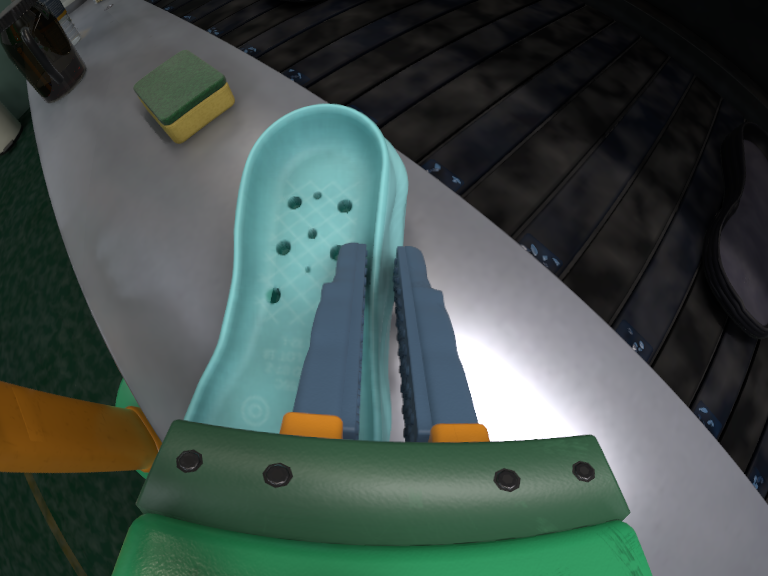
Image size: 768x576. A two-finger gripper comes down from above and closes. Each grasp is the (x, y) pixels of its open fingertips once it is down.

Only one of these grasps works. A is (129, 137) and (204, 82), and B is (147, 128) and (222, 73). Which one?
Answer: B

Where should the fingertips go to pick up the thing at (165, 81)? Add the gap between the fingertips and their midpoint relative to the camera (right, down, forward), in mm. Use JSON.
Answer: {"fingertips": [[147, 130], [227, 76]], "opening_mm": 89, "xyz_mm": [-178, -168, 287]}

